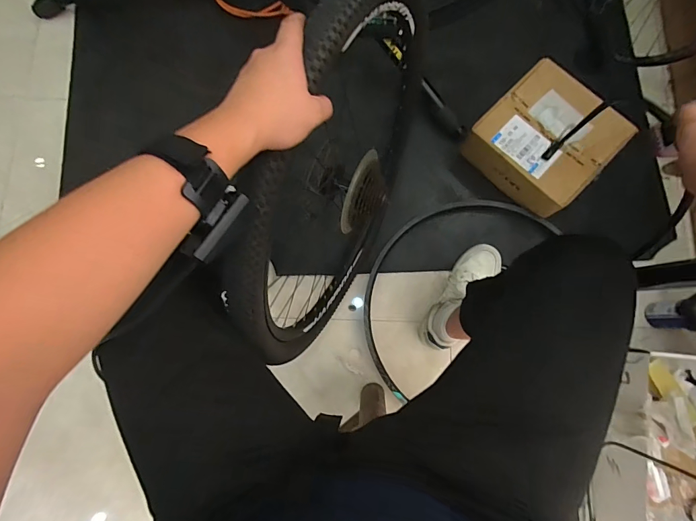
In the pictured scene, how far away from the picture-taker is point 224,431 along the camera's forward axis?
41.9 centimetres

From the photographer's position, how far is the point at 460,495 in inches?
14.22

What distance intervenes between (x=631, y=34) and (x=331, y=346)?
113.2 centimetres

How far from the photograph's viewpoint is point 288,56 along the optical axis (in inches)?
13.03

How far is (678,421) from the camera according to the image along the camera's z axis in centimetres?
82.2

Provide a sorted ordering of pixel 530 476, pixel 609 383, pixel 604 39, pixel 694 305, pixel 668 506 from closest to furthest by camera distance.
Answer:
1. pixel 694 305
2. pixel 530 476
3. pixel 609 383
4. pixel 668 506
5. pixel 604 39

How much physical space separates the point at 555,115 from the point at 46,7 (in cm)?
149.9

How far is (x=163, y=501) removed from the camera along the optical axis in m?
0.401

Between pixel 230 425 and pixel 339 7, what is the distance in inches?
18.03

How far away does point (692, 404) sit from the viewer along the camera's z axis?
33.78 inches

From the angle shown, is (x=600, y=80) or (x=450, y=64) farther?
(x=600, y=80)

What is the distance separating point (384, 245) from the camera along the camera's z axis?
96.0cm

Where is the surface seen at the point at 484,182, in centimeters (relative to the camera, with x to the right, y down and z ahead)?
(36.0, -20.5, 98.0)

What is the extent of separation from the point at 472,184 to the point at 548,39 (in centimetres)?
54.0

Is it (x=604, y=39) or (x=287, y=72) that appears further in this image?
(x=604, y=39)

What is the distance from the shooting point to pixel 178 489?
1.304ft

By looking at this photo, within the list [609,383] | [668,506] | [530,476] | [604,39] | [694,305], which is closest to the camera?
[694,305]

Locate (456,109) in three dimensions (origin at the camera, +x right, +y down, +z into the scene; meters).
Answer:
(0.301, -0.414, 1.026)

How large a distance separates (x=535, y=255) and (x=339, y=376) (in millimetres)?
575

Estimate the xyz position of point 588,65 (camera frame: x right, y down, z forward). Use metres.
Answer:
(0.715, -0.580, 1.106)

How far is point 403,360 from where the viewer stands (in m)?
0.970

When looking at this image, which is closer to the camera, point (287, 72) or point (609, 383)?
point (287, 72)

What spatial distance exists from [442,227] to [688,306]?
0.685 m
